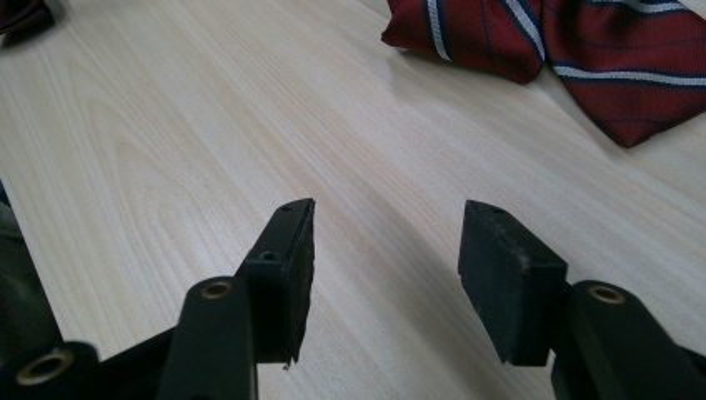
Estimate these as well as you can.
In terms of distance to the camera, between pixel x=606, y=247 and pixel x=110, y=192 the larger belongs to pixel x=110, y=192.
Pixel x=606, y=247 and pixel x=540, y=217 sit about 24mm from each other.
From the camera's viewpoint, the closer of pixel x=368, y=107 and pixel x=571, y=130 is pixel x=571, y=130.
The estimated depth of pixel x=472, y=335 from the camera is 129mm.
